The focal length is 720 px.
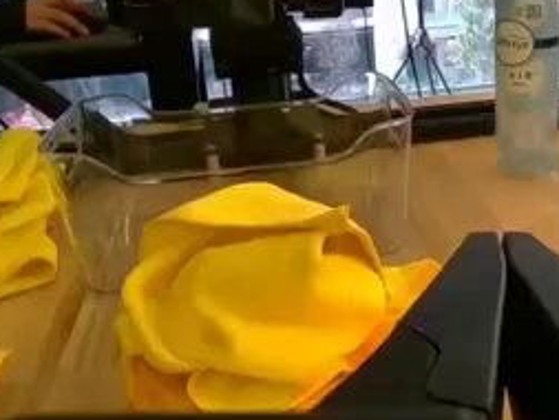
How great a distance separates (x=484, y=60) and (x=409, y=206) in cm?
319.9

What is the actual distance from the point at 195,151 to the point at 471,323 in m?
0.71

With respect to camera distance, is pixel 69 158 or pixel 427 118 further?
pixel 427 118

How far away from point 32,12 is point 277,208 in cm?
103.2

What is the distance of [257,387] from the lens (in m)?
0.35

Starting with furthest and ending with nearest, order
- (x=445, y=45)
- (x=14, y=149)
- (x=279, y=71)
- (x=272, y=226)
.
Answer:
(x=445, y=45)
(x=279, y=71)
(x=14, y=149)
(x=272, y=226)

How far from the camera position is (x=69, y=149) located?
56.8cm

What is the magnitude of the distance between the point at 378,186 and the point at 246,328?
20.1 centimetres

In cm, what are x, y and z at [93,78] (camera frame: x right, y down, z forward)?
(-30.5, -22.5, 128.6)

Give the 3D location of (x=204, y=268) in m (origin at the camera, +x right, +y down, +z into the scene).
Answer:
(-0.035, 0.029, 0.379)

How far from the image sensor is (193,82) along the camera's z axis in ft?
3.87

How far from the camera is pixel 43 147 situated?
54.3 cm

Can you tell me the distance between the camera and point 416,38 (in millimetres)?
3566

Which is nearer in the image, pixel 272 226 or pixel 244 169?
pixel 272 226

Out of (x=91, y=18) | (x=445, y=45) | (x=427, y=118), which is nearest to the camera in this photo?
(x=427, y=118)

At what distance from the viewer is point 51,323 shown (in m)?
0.52

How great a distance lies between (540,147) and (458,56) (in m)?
3.12

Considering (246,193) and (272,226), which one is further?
(246,193)

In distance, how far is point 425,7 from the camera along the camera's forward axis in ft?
11.54

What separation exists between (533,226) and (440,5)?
319.3cm

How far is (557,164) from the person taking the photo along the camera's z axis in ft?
2.21

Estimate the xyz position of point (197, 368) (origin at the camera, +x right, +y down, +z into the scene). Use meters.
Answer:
(-0.036, 0.074, 0.364)

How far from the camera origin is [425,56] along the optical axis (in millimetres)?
3605
